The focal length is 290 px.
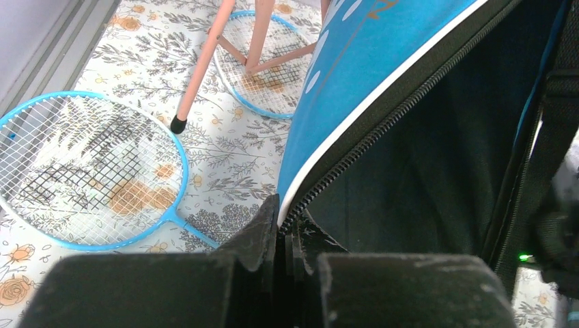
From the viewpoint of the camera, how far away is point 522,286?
19.06 inches

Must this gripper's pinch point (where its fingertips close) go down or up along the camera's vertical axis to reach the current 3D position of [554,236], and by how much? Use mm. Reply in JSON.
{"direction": "down", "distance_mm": 33}

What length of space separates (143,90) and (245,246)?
1.431 ft

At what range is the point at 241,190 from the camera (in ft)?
1.379

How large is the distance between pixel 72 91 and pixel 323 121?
44.3 centimetres

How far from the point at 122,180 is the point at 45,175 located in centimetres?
8.7

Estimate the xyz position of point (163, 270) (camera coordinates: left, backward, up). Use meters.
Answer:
(0.014, -0.033, -0.012)

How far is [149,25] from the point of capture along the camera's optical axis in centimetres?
49.1

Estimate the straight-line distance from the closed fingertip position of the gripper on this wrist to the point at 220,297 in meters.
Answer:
0.117

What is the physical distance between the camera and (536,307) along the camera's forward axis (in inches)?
18.74

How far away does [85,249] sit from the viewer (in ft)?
1.098

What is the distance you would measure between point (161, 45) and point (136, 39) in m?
0.039

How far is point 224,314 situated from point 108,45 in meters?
0.547

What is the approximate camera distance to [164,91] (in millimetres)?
450

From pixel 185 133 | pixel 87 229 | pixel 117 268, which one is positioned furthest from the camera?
pixel 185 133

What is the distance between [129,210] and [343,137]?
0.348 m

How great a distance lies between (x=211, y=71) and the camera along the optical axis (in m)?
0.487

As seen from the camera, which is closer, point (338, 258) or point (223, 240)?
point (338, 258)

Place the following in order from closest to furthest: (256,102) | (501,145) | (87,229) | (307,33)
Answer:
1. (501,145)
2. (87,229)
3. (256,102)
4. (307,33)

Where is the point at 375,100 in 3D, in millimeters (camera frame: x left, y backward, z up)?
(-30, -105, 24)

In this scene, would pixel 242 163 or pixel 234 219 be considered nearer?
pixel 234 219

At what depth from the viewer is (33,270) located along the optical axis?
31.9 cm

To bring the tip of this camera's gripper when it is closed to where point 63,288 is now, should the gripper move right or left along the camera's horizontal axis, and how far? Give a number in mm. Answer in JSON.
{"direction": "left", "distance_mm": 23}

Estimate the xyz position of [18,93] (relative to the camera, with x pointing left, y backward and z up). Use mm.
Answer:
(381, -406, 102)

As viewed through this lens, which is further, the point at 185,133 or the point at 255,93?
the point at 255,93

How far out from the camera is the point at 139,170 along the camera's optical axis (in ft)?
1.286

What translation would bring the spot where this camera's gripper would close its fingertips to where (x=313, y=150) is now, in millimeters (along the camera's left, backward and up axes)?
(-10, 42, 25)
